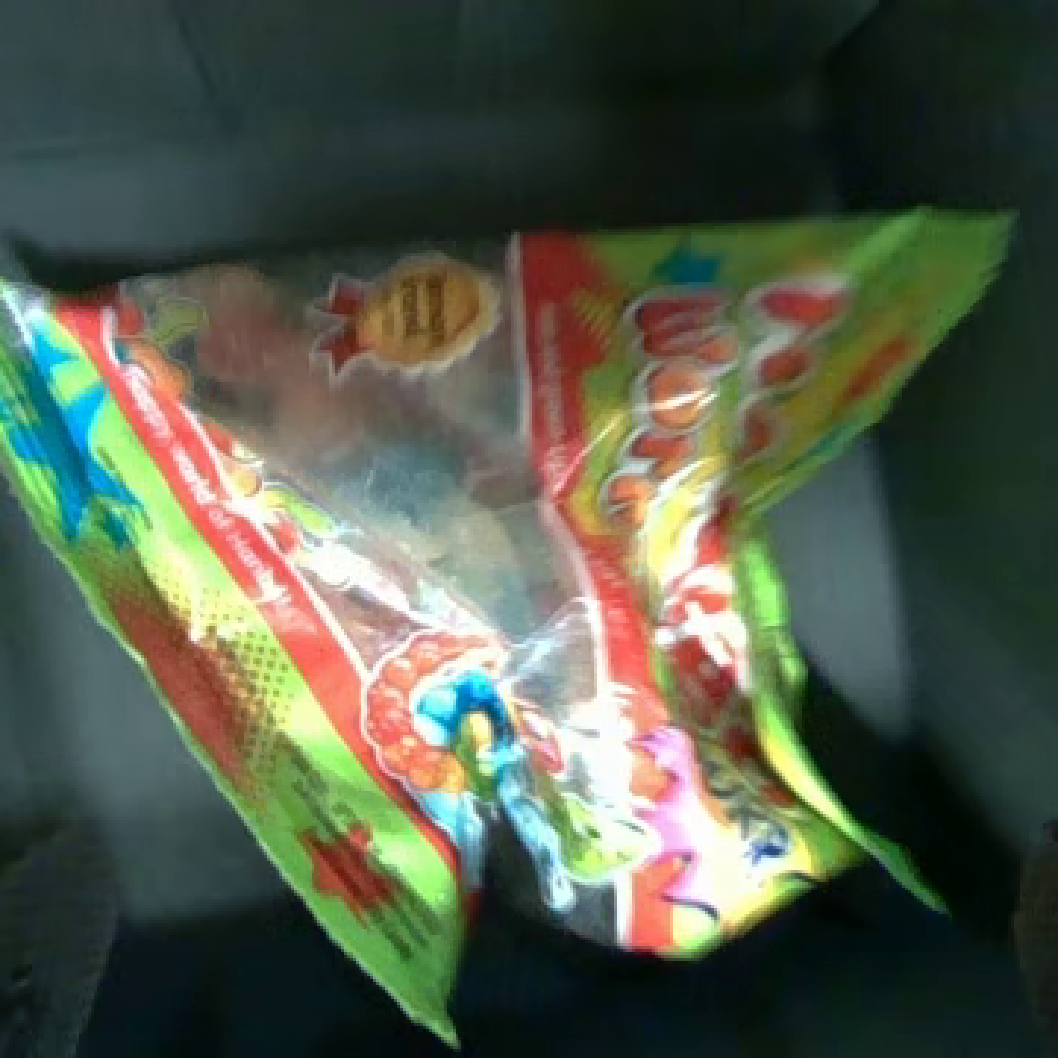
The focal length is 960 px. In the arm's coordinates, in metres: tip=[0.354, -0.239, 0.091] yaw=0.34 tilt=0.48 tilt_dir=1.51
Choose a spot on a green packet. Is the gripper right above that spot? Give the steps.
Green packet: at (489, 589)
Where the gripper would land: (470, 722)
Gap right in the picture ~ 0.003 m
Gap up in the picture ~ 0.022 m
Picture right, in the arm's axes = (cos(yaw), sin(yaw)) = (cos(0.34), sin(0.34)) = (0.943, 0.333)
Picture up, in the arm's axes = (-sin(yaw), cos(yaw)) = (-0.333, 0.943)
Move = gap right * picture right + gap up * picture up = 0.003 * (0.943, 0.333) + 0.022 * (-0.333, 0.943) = (-0.004, 0.022) m
Target = tip + move = (0.354, -0.239) + (-0.004, 0.022) = (0.350, -0.217) m
Length of the move = sqrt((-0.004)**2 + 0.022**2) = 0.022 m
Lined up (within 0.02 m)? 0.022 >= 0.02, so no
